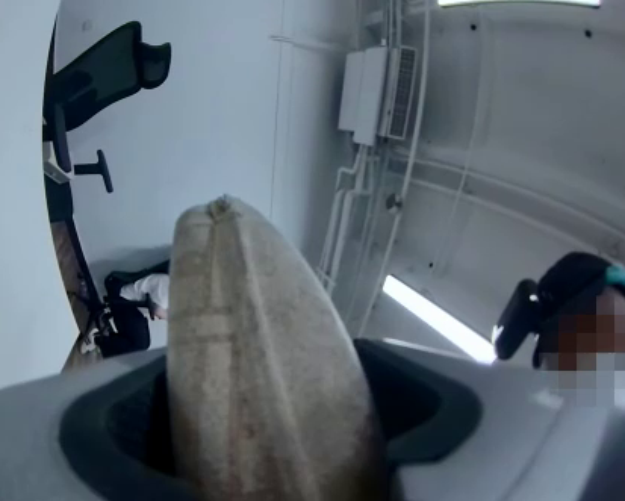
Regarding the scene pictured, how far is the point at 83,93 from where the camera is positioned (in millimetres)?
530

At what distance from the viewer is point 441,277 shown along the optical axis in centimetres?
246.1

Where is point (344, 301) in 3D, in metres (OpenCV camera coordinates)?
(0.479, 0.764, 3.415)

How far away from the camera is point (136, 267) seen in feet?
5.71

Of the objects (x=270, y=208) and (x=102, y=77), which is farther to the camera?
(x=270, y=208)

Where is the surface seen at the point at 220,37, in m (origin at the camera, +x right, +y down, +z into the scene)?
(-0.684, -1.758, 1.308)

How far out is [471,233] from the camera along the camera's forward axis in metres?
2.10

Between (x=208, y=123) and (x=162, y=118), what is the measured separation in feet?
1.26

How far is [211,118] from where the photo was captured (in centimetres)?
161.4

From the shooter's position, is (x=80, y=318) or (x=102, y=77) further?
(x=80, y=318)

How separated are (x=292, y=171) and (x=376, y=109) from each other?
1.03m

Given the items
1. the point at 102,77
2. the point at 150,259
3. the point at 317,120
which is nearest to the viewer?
the point at 102,77

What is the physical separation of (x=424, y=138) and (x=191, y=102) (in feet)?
7.34

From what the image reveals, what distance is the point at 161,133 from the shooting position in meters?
1.43

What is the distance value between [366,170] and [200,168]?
1.62 meters

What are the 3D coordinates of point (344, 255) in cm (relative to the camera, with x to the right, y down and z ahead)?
(41.5, 6.0, 301.0)

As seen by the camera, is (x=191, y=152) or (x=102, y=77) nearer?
(x=102, y=77)

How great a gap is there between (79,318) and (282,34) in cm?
305.5

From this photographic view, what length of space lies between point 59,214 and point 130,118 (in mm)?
1120

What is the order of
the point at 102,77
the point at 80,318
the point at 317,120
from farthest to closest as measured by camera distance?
the point at 317,120, the point at 80,318, the point at 102,77

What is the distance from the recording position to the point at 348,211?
2.32m

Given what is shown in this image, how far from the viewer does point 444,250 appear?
2.38m

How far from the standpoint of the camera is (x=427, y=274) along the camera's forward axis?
259.3cm
